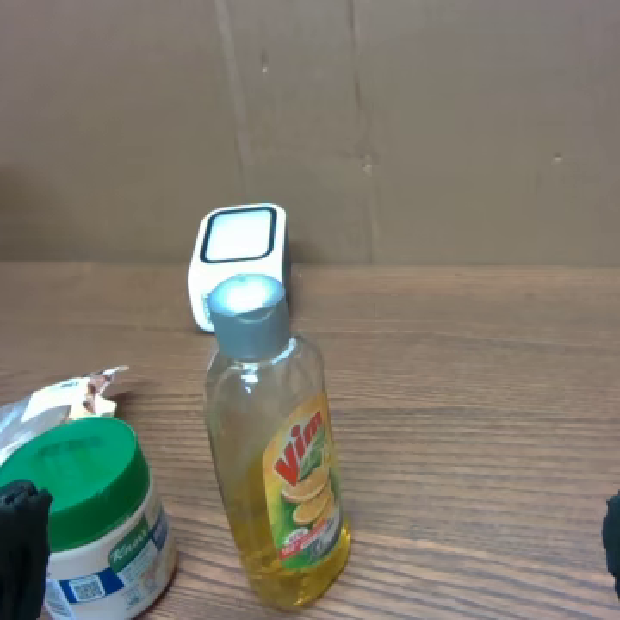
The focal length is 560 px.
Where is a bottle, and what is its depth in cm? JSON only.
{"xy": [269, 431], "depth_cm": 22.7}
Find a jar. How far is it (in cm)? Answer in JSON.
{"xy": [81, 462], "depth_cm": 26.0}
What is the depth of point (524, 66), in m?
0.51
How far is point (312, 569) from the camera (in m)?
0.27
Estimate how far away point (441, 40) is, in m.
0.52
